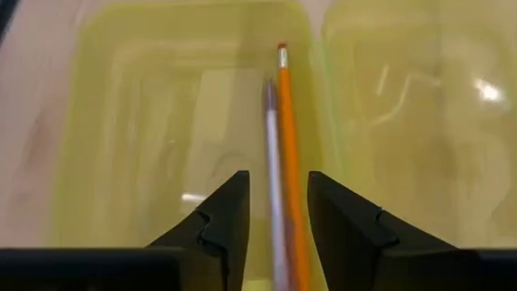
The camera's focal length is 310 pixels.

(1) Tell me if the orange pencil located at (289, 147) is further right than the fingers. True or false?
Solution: True
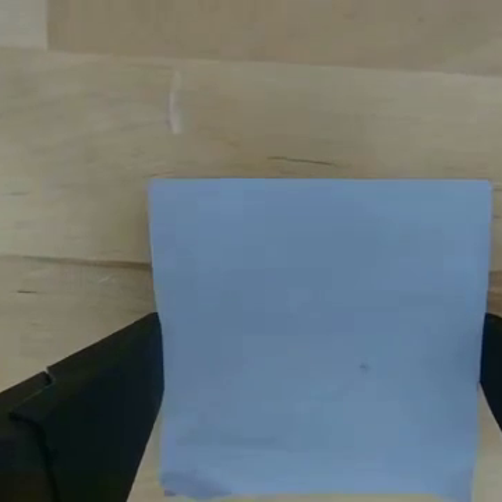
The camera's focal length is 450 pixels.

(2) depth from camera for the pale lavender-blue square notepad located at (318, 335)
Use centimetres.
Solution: 10.3 centimetres
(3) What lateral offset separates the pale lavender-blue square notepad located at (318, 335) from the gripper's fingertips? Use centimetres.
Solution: Left by 0.3 centimetres
